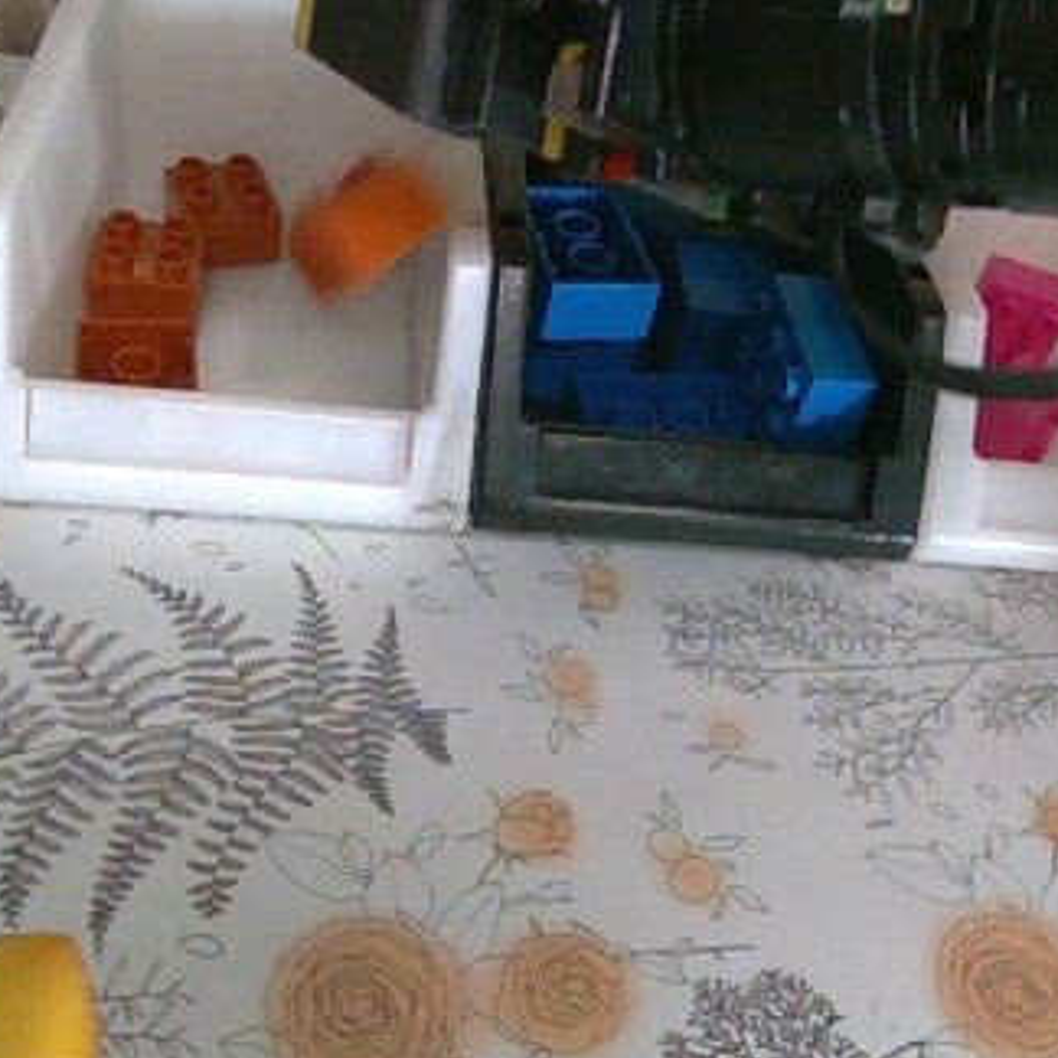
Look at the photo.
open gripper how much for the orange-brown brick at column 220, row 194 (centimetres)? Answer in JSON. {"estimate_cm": 3.5}
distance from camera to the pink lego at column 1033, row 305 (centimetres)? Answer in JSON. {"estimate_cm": 43.6}
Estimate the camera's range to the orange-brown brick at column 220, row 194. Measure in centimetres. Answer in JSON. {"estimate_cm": 40.7}
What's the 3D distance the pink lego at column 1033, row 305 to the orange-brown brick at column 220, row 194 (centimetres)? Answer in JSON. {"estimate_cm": 27.5}
